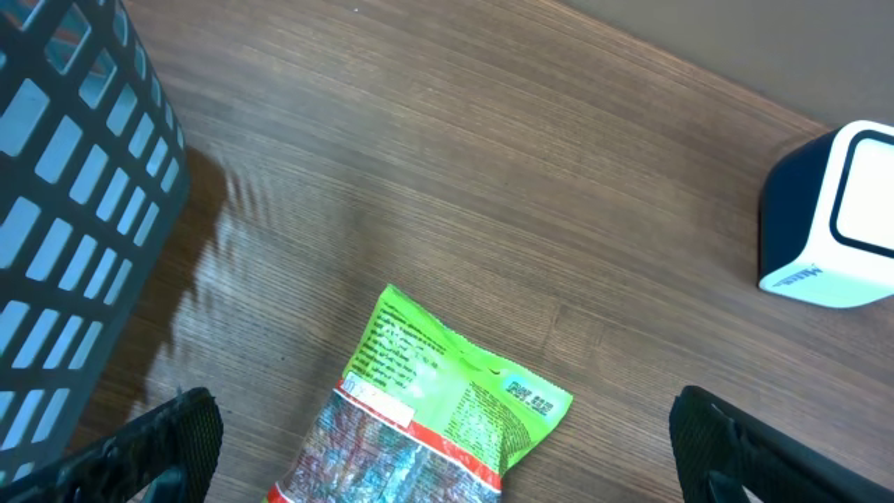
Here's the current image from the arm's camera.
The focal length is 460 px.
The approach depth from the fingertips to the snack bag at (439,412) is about 0.130 metres.
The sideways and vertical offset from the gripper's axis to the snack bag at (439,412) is 0.004 metres left and 0.132 metres down.
